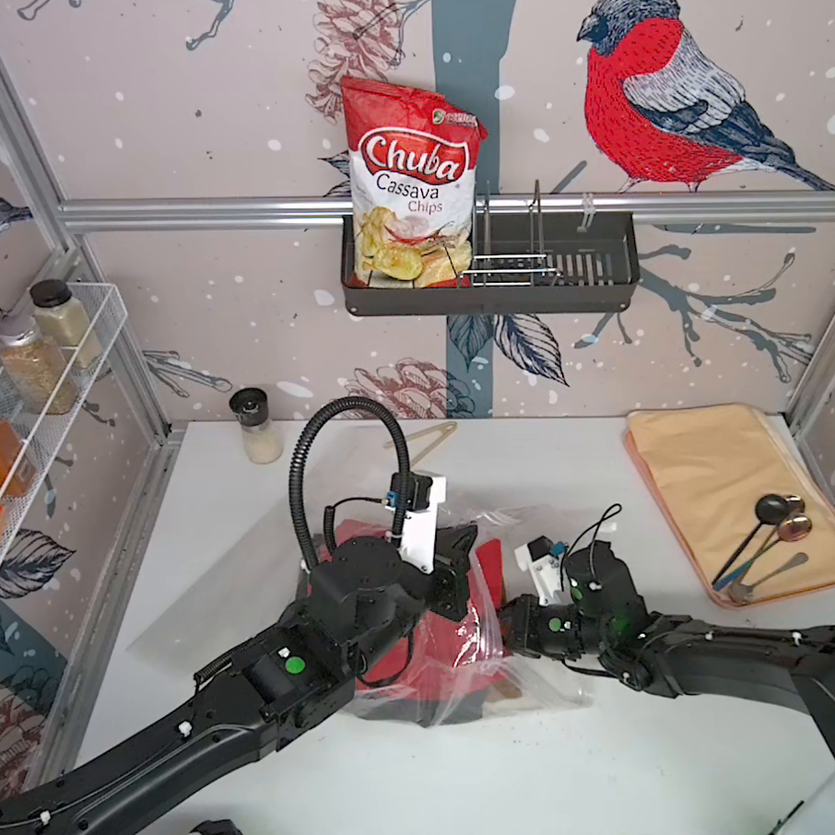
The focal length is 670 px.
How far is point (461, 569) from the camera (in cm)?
61.9
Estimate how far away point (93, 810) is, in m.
0.435
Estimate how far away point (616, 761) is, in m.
0.854
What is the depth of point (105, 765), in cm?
45.8
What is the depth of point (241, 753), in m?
0.495
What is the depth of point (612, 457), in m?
1.183
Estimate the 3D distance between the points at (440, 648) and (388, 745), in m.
0.180
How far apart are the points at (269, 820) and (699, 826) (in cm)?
52.0
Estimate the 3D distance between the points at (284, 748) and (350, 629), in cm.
11.1
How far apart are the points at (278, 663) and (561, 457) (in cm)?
75.7
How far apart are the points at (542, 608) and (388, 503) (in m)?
0.311
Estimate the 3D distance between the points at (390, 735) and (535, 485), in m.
0.495
